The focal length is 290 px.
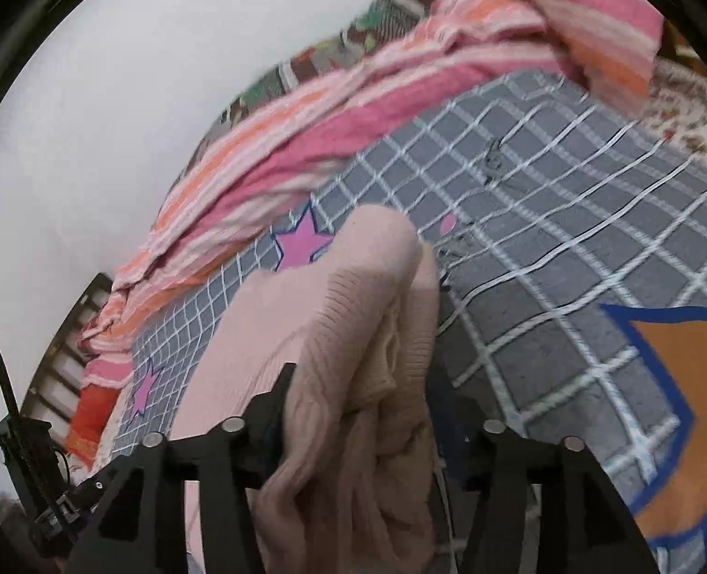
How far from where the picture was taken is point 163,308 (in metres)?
0.55

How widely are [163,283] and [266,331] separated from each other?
0.50 meters

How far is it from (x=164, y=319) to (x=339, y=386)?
0.58 metres

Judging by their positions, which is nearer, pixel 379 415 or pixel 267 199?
pixel 379 415

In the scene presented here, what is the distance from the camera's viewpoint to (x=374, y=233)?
0.13 meters

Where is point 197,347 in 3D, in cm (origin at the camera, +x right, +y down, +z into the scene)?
(-25.6, 9.6, 41.2)

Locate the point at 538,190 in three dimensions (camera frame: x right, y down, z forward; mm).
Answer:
(153, -83, 193)

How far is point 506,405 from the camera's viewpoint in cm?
9.9

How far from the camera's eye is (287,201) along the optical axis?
0.41 m

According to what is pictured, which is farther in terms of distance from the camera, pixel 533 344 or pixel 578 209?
pixel 578 209

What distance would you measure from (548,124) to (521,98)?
52 mm

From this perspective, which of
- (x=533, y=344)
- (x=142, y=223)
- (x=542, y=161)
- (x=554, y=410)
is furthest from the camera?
(x=142, y=223)

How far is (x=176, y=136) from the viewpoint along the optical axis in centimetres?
56.8

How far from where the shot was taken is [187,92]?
0.49m

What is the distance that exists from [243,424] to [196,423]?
0.394 ft

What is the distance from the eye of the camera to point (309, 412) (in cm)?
8.4

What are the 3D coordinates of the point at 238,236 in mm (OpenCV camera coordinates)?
(-195, -86, 451)

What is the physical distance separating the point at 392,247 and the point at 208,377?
0.530 feet

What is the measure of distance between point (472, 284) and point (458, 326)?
0.03m

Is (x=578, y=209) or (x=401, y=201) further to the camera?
(x=401, y=201)

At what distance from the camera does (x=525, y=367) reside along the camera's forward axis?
0.10 m

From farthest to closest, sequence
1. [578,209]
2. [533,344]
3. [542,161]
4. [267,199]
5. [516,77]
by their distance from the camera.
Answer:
[267,199] > [516,77] > [542,161] > [578,209] > [533,344]

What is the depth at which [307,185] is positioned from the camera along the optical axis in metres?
0.39
